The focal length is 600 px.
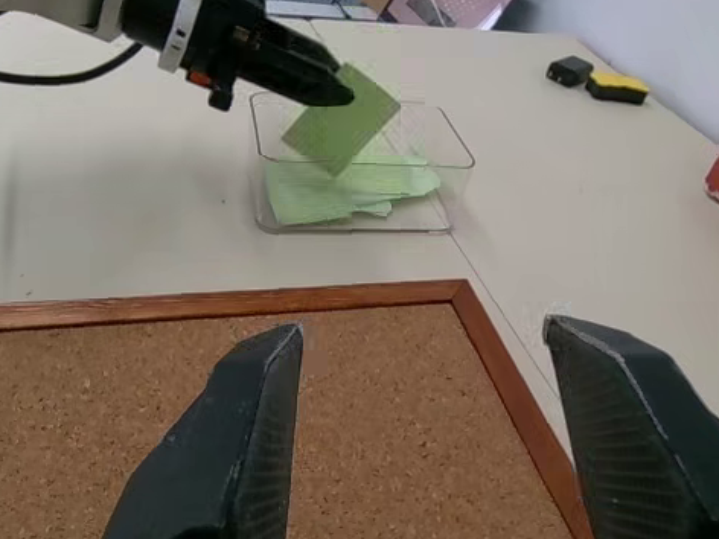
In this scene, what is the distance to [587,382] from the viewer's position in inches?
3.41

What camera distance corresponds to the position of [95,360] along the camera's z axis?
0.28 meters

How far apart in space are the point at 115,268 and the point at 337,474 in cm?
17.7

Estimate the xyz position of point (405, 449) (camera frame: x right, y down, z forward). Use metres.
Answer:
(0.021, 0.082, 0.273)

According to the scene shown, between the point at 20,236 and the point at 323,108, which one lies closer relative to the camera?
the point at 20,236

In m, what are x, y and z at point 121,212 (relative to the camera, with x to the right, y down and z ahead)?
(-0.149, -0.036, 0.377)

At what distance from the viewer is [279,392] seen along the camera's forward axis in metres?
0.08

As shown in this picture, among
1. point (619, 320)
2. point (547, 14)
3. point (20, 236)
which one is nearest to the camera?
point (20, 236)

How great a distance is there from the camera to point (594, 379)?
0.08 m

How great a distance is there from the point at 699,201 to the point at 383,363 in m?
0.39

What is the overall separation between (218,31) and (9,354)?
20.5cm

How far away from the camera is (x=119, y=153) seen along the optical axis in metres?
0.42

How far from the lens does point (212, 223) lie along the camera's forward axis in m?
0.39

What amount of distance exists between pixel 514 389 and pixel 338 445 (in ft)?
0.33

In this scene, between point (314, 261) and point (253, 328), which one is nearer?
point (253, 328)

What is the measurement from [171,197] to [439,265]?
0.598ft

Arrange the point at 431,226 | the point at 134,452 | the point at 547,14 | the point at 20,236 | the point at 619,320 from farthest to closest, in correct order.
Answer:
the point at 547,14, the point at 431,226, the point at 619,320, the point at 20,236, the point at 134,452

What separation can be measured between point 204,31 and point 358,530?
10.86 inches

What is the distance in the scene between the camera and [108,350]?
11.36 inches

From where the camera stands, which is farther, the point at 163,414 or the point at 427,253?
the point at 427,253

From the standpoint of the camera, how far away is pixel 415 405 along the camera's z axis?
11.56 inches

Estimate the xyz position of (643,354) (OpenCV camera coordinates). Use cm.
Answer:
(3.7, 1.1, 7.7)

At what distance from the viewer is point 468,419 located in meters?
0.29
